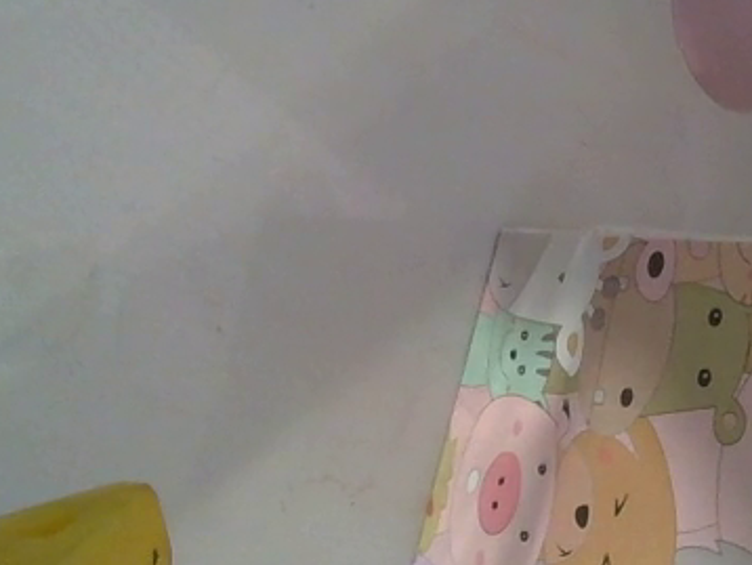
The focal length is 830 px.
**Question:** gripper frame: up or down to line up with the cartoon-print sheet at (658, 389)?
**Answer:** Move down.

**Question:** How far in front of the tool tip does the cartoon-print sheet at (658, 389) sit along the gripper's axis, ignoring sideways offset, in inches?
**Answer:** About 5.2 inches.

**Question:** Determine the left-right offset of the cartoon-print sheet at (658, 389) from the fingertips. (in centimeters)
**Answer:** Should be 5.5 centimeters to the right.

